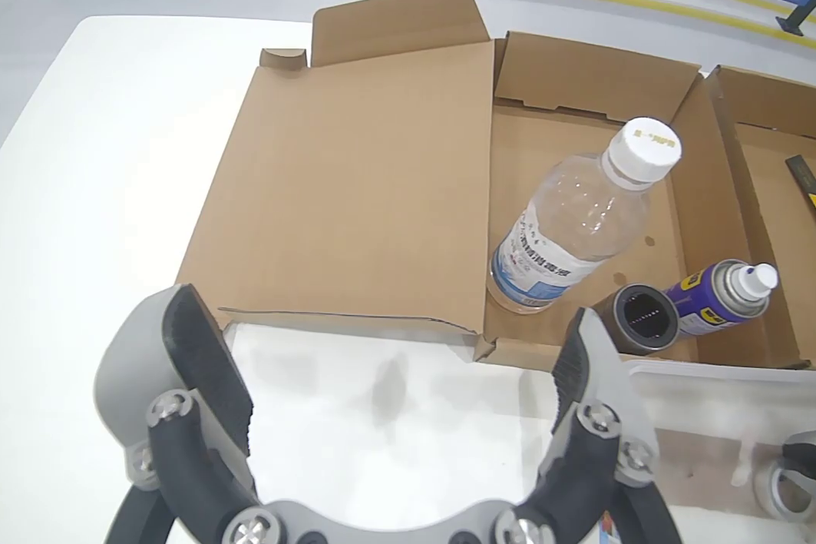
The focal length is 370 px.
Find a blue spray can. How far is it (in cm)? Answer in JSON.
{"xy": [714, 299], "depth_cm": 24.1}
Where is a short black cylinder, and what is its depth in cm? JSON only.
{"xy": [643, 316], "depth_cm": 27.1}
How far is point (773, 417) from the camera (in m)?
0.297
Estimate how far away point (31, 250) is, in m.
0.344
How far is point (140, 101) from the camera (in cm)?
41.2
